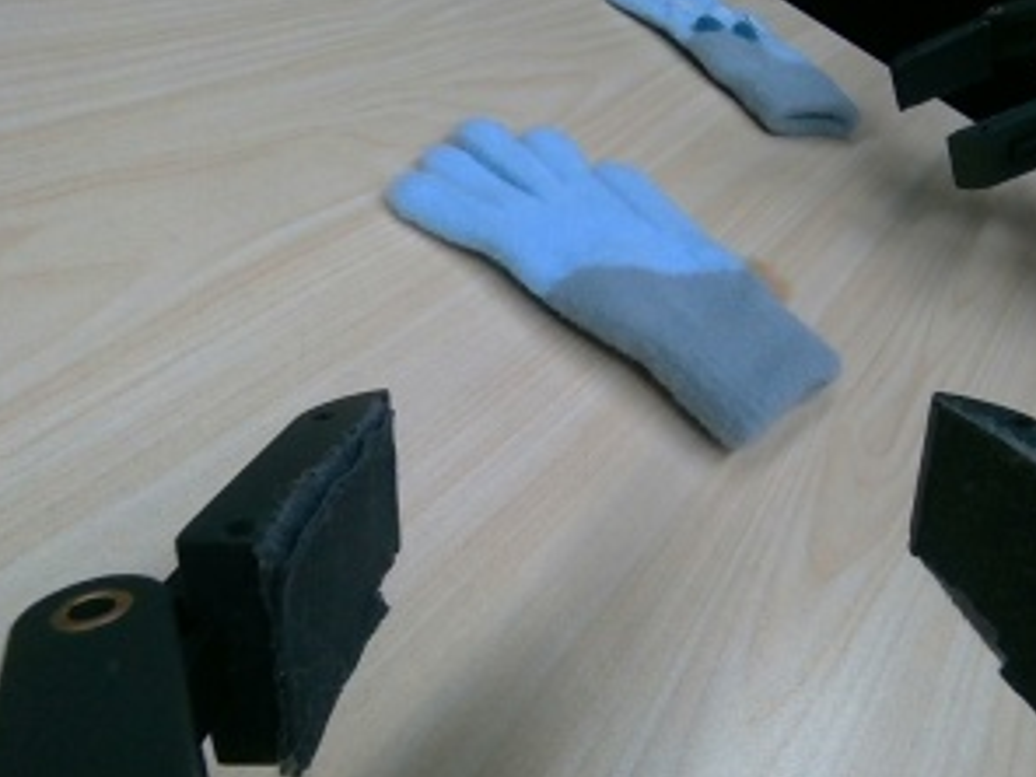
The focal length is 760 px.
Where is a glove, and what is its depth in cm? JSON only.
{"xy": [568, 222], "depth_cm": 21.9}
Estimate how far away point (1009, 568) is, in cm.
8.2
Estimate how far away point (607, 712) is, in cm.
14.3
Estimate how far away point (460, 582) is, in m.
0.150
